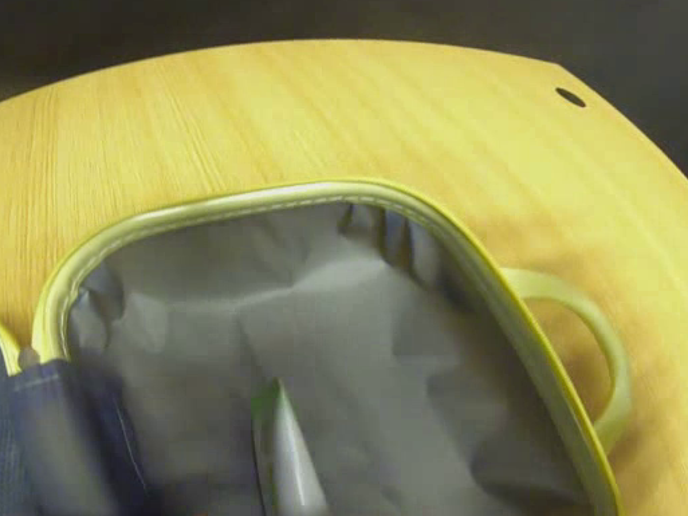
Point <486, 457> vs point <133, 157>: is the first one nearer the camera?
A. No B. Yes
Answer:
B
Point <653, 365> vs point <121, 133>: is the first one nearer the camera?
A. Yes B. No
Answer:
A
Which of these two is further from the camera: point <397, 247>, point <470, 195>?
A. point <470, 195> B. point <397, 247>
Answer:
A
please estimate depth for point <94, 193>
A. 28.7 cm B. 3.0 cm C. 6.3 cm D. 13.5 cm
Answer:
A
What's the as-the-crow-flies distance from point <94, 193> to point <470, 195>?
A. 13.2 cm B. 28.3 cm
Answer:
B
